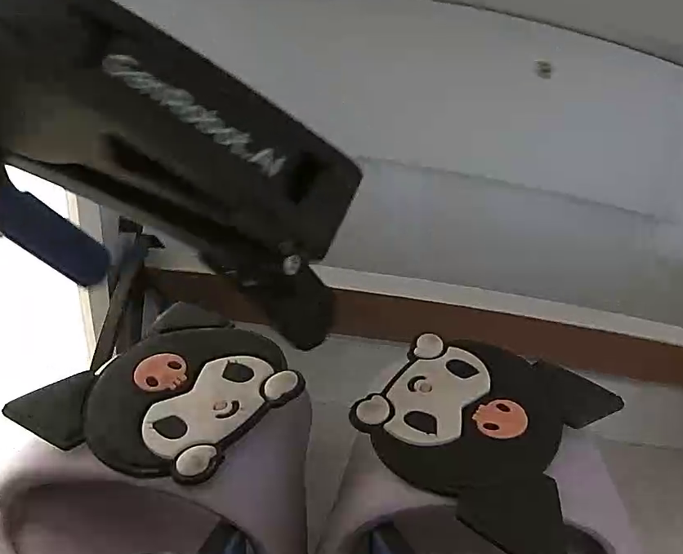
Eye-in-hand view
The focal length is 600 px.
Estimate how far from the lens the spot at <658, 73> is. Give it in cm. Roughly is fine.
38 cm
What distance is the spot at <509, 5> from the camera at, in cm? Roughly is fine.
37 cm
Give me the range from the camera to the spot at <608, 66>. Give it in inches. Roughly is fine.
15 in
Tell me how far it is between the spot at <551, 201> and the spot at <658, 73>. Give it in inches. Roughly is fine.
5 in
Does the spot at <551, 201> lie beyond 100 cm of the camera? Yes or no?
No
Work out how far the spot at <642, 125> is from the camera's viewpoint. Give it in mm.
397 mm
